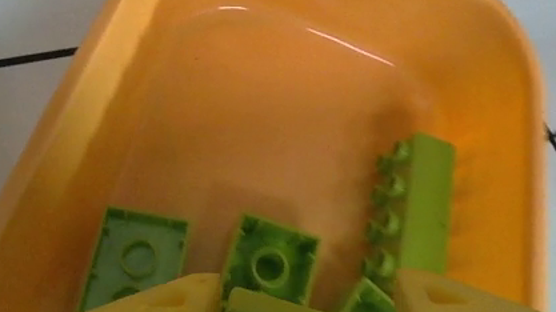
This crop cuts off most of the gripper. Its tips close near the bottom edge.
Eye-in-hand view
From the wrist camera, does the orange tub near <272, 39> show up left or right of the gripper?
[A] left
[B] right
[A]
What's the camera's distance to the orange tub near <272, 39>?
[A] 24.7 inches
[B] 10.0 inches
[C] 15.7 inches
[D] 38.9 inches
[B]
